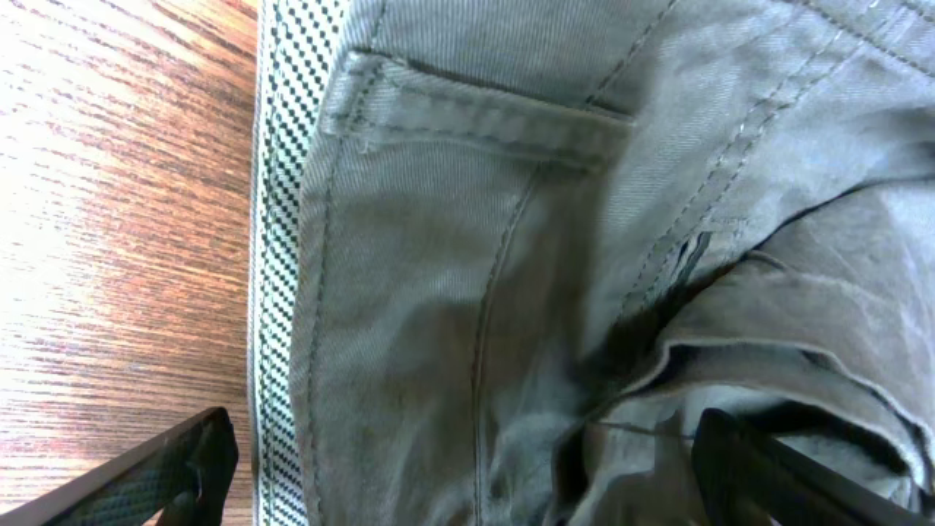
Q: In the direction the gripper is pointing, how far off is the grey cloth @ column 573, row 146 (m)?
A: 0.033 meters
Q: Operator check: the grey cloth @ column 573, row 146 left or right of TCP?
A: right
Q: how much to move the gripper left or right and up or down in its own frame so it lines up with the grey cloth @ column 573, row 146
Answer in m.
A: 0.024 meters right, 0.050 meters up
